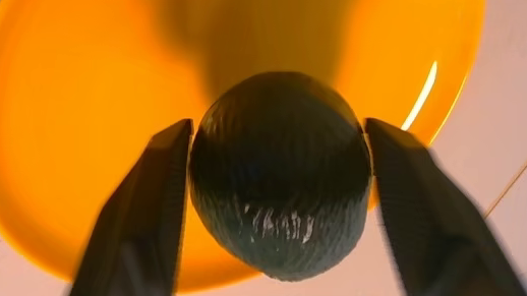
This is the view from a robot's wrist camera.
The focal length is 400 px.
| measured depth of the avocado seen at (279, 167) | 4.1 in |
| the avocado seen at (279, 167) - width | 2.0 in |
